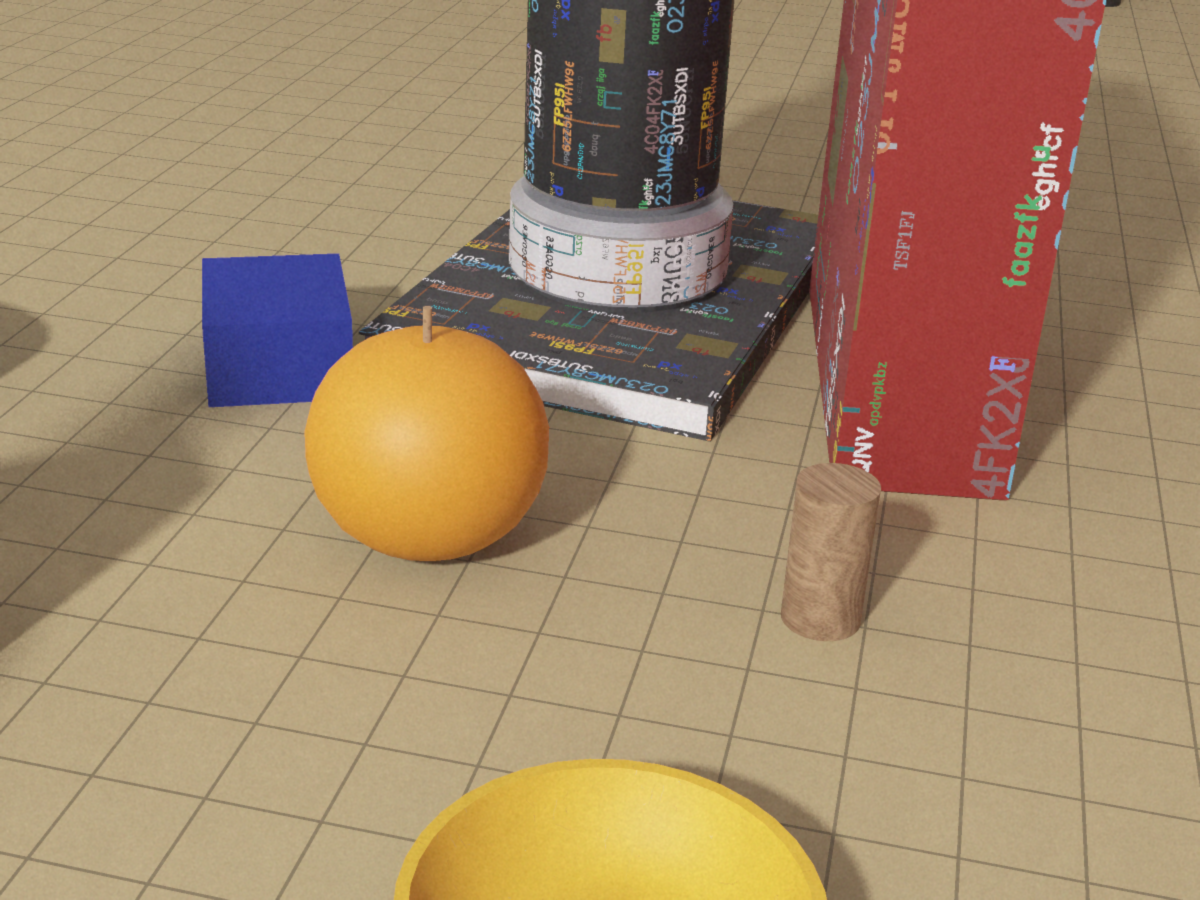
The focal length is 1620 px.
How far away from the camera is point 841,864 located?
0.370m

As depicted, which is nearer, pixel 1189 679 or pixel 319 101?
pixel 1189 679

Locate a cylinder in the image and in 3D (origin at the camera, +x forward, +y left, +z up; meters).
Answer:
(829,551), at (0.433, -0.061, -0.027)

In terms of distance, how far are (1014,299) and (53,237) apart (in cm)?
40.1

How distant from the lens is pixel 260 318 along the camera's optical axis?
54.2 centimetres

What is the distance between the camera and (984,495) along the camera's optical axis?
1.700 feet

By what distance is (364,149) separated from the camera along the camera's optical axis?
0.790 metres

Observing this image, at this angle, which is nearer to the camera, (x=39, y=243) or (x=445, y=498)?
(x=445, y=498)

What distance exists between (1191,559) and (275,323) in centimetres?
30.1

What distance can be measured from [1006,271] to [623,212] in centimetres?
15.6

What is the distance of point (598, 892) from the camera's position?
35.3 cm

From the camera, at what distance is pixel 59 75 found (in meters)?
0.873

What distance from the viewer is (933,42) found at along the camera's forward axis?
0.450 m

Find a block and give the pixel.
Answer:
[272,327]

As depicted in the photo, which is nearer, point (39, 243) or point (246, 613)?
point (246, 613)

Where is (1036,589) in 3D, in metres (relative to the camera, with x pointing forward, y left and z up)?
(0.475, -0.128, -0.041)

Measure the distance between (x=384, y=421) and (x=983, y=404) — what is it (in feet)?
0.621

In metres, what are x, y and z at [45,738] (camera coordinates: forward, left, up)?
(0.396, 0.135, -0.070)

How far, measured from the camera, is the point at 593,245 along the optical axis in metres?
0.584
